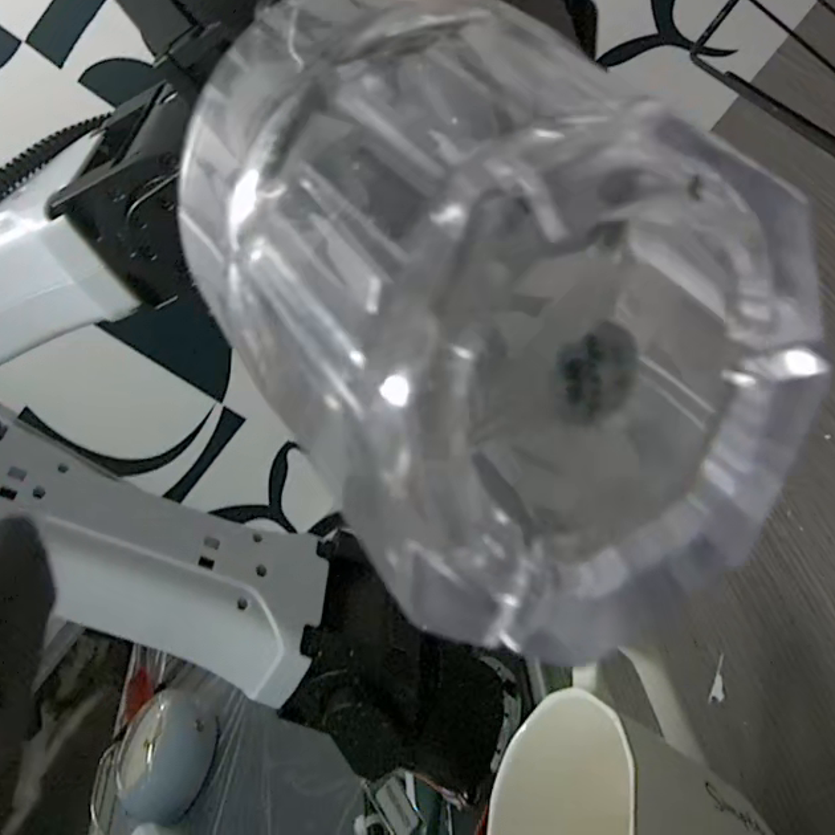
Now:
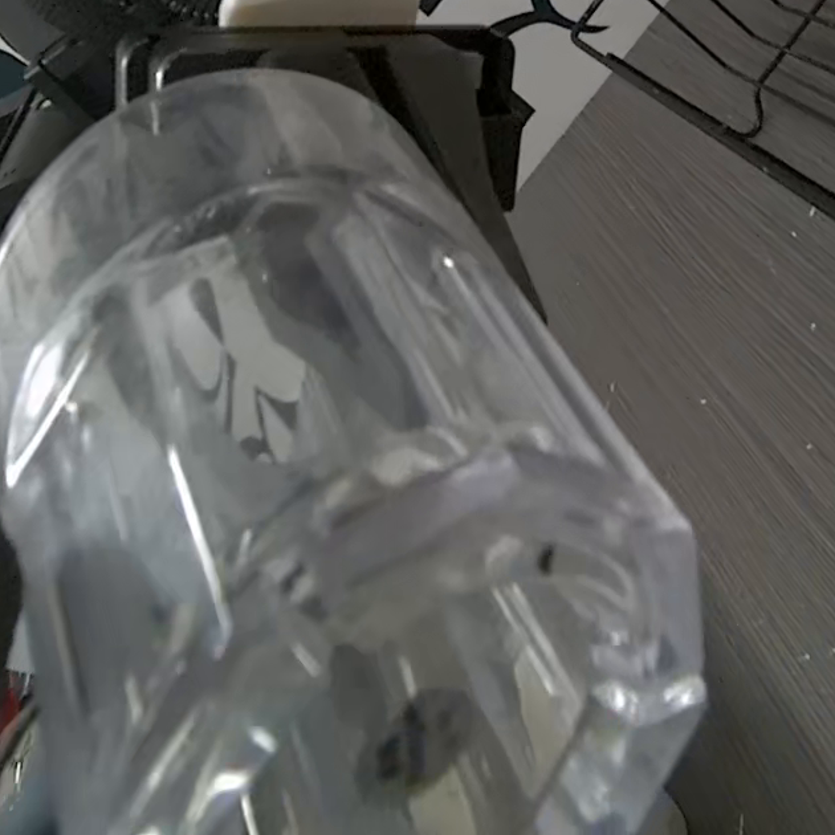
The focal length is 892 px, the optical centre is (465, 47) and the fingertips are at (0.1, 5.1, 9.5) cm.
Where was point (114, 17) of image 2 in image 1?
[240, 4]
